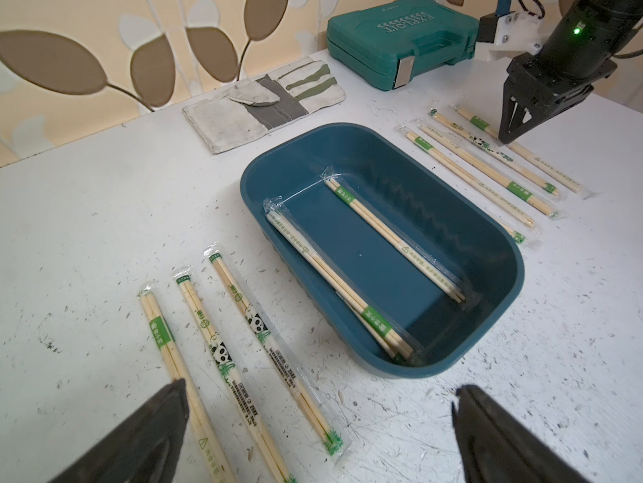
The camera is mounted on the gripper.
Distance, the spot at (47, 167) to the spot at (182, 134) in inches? 7 in.
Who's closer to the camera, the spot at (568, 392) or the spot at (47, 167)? The spot at (568, 392).
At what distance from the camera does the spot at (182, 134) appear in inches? 17 in.
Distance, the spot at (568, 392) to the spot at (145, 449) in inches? 12 in.
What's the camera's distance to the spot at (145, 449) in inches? 3 in.
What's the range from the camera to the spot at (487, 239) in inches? 10 in.
